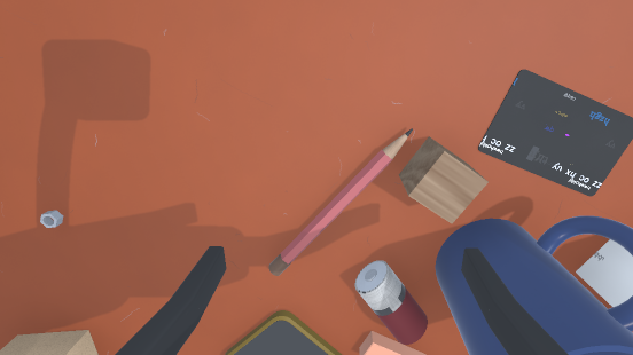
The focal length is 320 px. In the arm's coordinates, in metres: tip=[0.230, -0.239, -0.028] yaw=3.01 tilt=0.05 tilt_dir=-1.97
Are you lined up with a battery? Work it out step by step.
Battery: at (391, 302)
Going straight down, the gripper lands at: (343, 205)
Gap right in the image ≈ 0.030 m
Gap up in the image ≈ -0.059 m
Image right, in the arm's axes = (cos(yaw), sin(yaw)) = (cos(3.01), sin(3.01)) = (-0.991, 0.131)
Image up, in the arm's axes = (-sin(yaw), cos(yaw)) = (-0.131, -0.991)
Move = gap right * image right + gap up * image up = 0.030 * (-0.991, 0.131) + (-0.059) * (-0.131, -0.991) = (-0.022, 0.062) m
New position = tip + move = (0.230, -0.239) + (-0.022, 0.062) = (0.208, -0.177) m
Length of the move = sqrt((-0.022)^2 + 0.062^2) = 0.066 m
Lined up (within 0.02 m)? 0.066 >= 0.02, so no
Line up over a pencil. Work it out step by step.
Pencil: at (337, 205)
Going straight down, the gripper lands at: (343, 205)
Gap right in the image ≈ -0.003 m
Gap up in the image ≈ 0.001 m
Image right, in the arm's axes = (cos(yaw), sin(yaw)) = (cos(3.01), sin(3.01)) = (-0.991, 0.131)
Image up, in the arm's axes = (-sin(yaw), cos(yaw)) = (-0.131, -0.991)
Move = gap right * image right + gap up * image up = -0.003 * (-0.991, 0.131) + 0.001 * (-0.131, -0.991) = (0.003, -0.001) m
New position = tip + move = (0.230, -0.239) + (0.003, -0.001) = (0.233, -0.240) m
Length of the move = sqrt(0.003^2 + (-0.001)^2) = 0.003 m
Lined up before moving (within 0.02 m)? 0.003 < 0.02, so yes
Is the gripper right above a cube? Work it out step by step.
Cube: at (440, 180)
Going straight down, the gripper lands at: (343, 205)
Gap right in the image ≈ 0.052 m
Gap up in the image ≈ 0.026 m
Image right, in the arm's axes = (cos(yaw), sin(yaw)) = (cos(3.01), sin(3.01)) = (-0.991, 0.131)
Image up, in the arm's axes = (-sin(yaw), cos(yaw)) = (-0.131, -0.991)
Move = gap right * image right + gap up * image up = 0.052 * (-0.991, 0.131) + 0.026 * (-0.131, -0.991) = (-0.055, -0.019) m
New position = tip + move = (0.230, -0.239) + (-0.055, -0.019) = (0.175, -0.258) m
Length of the move = sqrt((-0.055)^2 + (-0.019)^2) = 0.058 m
Lined up (within 0.02 m)? 0.058 >= 0.02, so no
